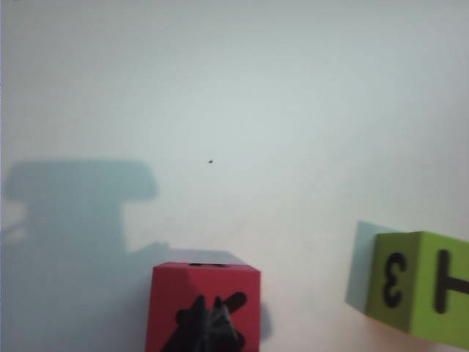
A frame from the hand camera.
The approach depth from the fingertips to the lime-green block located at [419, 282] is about 0.053 metres.
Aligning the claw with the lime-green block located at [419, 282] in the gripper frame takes 0.095 metres right and 0.044 metres down.
